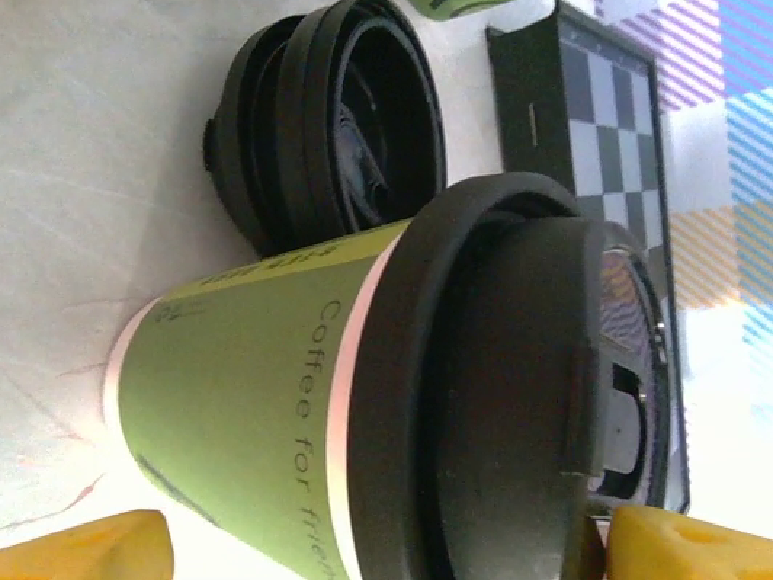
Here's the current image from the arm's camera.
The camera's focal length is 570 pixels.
1. how far forward along the gripper's axis is the cup at (259, 409) relative to the finger tips
9 millimeters
2. What is the lateral distance, with direction, from the gripper tips to the cup at (259, 409)?
[A] right: 20 millimeters
[B] left: 20 millimeters
B
